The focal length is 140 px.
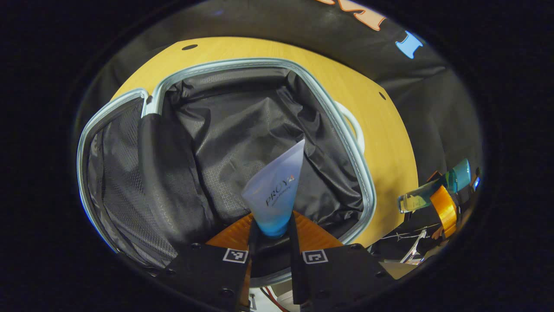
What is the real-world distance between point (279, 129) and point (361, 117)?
0.27 meters

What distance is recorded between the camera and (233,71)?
157 millimetres

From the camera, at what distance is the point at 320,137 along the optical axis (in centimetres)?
20.4

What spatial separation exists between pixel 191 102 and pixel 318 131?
20.3 cm

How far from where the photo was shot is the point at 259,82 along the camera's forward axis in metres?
0.20

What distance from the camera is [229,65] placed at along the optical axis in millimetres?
146

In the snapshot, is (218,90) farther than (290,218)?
Yes

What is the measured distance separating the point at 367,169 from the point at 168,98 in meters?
0.30

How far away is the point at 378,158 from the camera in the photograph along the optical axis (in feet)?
0.96

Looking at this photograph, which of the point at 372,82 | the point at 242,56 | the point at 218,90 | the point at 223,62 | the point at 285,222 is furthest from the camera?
the point at 372,82

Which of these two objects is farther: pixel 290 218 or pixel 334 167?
pixel 334 167

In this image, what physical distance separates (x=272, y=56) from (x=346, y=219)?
1.504ft

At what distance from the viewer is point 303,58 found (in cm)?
32.8

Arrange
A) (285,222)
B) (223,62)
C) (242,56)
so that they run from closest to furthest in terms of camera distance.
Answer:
(285,222) < (223,62) < (242,56)

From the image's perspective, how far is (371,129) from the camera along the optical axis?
1.043ft

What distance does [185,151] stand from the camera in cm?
14.3

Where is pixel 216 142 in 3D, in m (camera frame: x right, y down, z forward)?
(-0.081, -0.026, 0.170)

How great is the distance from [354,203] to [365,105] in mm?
370

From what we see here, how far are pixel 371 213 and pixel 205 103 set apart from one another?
11.75 inches

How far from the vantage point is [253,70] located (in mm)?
171

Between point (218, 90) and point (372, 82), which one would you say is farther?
point (372, 82)

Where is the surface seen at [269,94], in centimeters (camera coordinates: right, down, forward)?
(-1.4, -12.8, 21.6)

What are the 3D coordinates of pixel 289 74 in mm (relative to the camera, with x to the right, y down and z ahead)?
(21, -168, 198)
